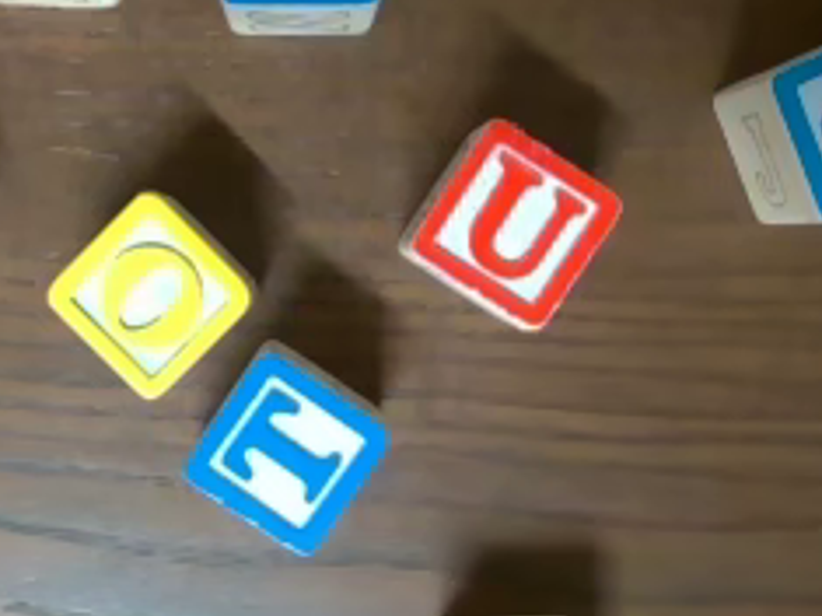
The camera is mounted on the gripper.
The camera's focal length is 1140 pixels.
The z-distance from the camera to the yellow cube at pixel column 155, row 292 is 21.7 cm.
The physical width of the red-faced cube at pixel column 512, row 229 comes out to 3.2 cm.
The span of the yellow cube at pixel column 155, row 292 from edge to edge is 3.0 cm.
